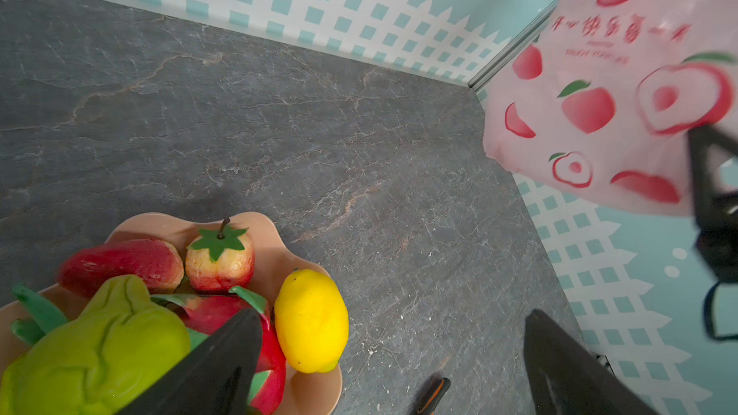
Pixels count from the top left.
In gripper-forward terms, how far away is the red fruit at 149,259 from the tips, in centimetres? 10.5 cm
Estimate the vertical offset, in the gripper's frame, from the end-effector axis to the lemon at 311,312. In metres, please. 0.126 m down
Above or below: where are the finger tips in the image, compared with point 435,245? below
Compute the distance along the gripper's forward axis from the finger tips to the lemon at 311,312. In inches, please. 4.1 in
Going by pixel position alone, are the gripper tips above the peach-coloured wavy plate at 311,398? yes
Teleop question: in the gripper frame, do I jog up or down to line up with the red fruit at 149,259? down
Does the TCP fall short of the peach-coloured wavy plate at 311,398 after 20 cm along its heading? no
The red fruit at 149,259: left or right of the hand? left
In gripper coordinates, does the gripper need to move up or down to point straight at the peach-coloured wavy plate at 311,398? down
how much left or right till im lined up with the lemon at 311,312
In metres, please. 0.067 m to the left
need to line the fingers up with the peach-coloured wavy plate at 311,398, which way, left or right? left
